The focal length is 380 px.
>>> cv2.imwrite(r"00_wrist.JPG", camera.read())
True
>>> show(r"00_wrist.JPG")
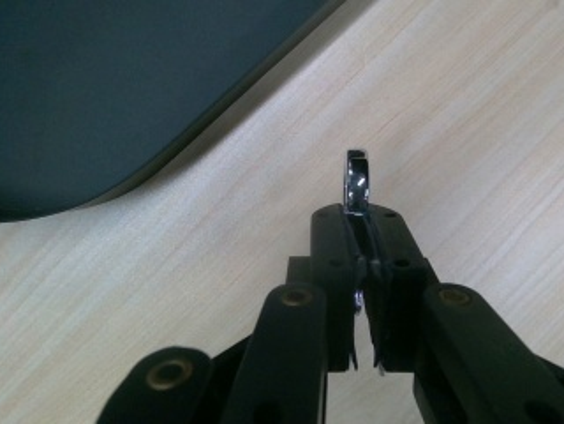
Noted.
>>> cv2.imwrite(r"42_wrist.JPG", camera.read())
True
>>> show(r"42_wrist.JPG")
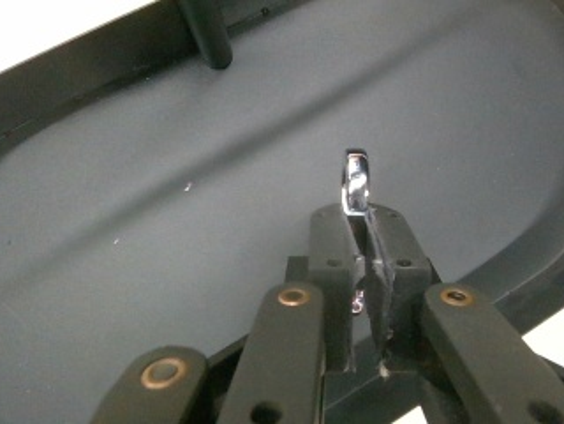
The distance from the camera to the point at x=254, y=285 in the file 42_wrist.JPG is 5.8 inches.
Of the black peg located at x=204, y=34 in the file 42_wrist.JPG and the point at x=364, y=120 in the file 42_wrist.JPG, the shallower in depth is the black peg located at x=204, y=34 in the file 42_wrist.JPG.
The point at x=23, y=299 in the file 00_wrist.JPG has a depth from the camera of 6.6 inches.
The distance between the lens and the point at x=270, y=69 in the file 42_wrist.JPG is 6.0 inches.
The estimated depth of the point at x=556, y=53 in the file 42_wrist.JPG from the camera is 6.2 inches.
